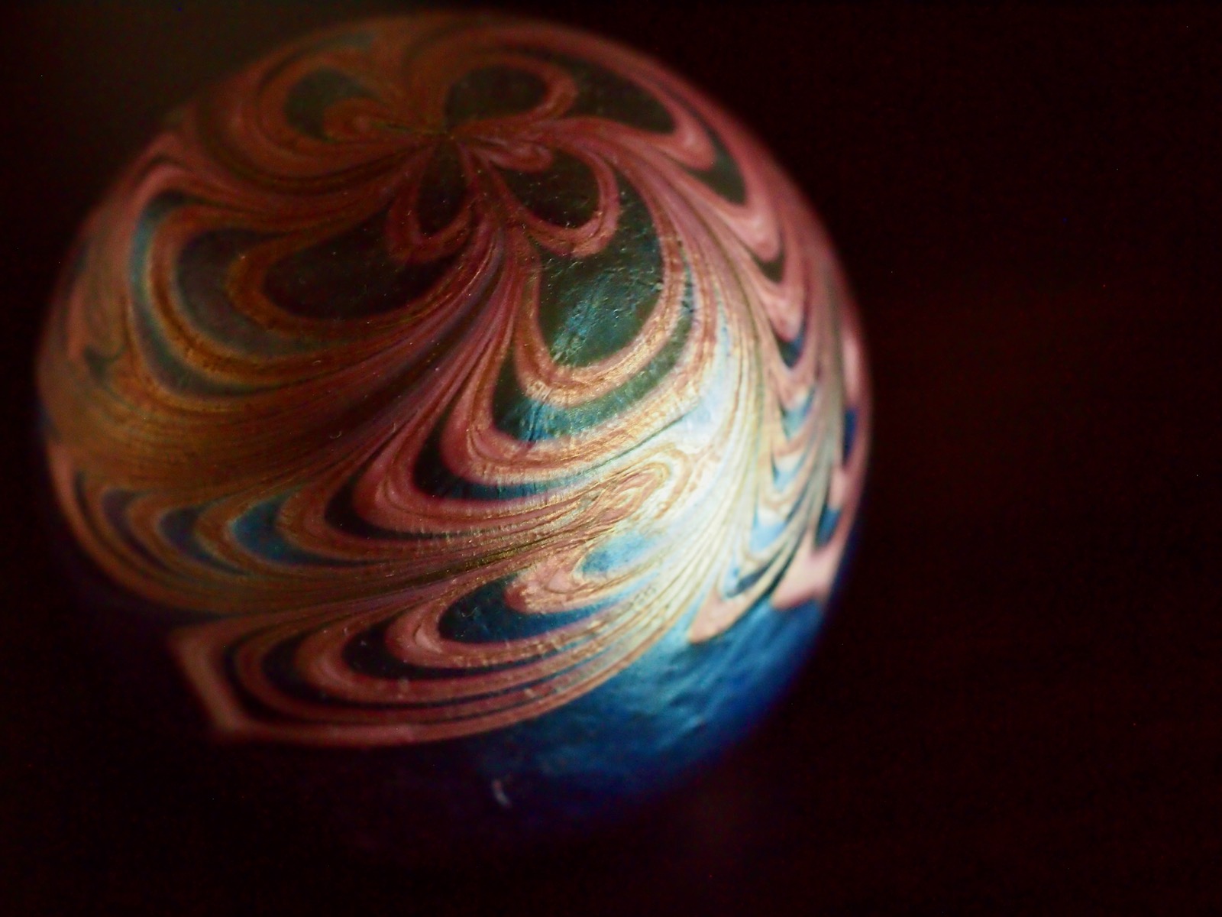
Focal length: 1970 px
Find the distance between the point at [510, 281] and the camera. (Unit: inches)
6.7

I want to know how far the marbled sphere is from the camera. (Unit: inches)
6.6

Please tell me the depth of the point at [754, 426] as seen from the camera. (Unit: inches)
6.8

Can you tell how far the point at [630, 689] is from the camera (inches)?
6.9

I need the actual distance from the marbled sphere at pixel [466, 419] to the point at [623, 424], not the on-screen one. (Unit: inches)
0.5

From where this photo was taken, how far away is the point at [623, 424] (inches)?
6.6

